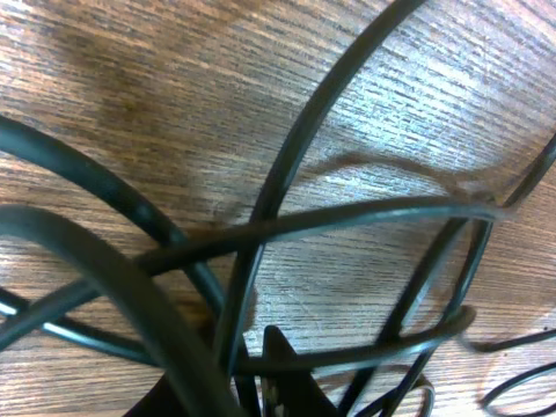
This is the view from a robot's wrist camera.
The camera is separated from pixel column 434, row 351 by 15 centimeters.
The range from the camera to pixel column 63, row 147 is 6 centimeters.
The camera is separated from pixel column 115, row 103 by 6 centimeters.
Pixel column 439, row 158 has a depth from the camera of 10 centimeters.
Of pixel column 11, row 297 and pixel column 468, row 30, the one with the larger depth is pixel column 468, row 30.
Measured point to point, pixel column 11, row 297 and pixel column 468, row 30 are 11 centimeters apart.
